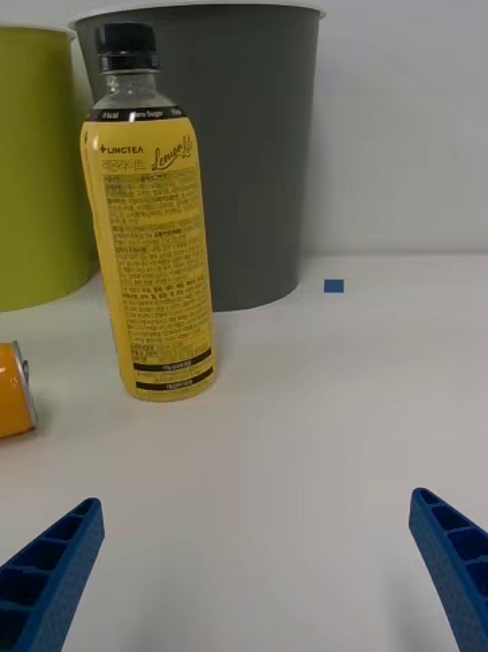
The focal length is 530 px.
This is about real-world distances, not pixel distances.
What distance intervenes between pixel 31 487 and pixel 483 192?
52.7cm

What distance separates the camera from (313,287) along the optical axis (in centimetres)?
51.7

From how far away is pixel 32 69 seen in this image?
441 millimetres

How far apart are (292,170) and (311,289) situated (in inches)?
4.61

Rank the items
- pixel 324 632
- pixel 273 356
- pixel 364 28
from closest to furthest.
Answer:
pixel 324 632, pixel 273 356, pixel 364 28

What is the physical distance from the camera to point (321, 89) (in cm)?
54.1

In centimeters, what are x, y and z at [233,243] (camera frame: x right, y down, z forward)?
(-0.9, -6.7, 44.2)

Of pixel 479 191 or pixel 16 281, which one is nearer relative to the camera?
pixel 16 281

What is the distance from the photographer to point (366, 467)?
0.871ft

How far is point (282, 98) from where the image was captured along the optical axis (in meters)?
0.408

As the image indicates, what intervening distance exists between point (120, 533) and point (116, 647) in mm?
56

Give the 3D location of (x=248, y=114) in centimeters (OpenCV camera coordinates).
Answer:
(0.3, -15.6, 39.9)

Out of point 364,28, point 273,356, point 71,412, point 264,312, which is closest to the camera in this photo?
point 71,412

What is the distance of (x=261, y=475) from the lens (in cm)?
26.4

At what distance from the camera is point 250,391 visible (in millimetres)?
341

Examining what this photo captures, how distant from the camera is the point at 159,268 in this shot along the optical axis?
0.961ft

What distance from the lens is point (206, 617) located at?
0.191 metres

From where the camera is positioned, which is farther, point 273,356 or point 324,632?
point 273,356

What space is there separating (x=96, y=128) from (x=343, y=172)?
14.26 inches

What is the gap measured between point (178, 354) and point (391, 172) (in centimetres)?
36.7

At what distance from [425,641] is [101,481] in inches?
6.53

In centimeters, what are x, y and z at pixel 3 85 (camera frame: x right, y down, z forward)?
(-18.9, -18.9, 42.7)
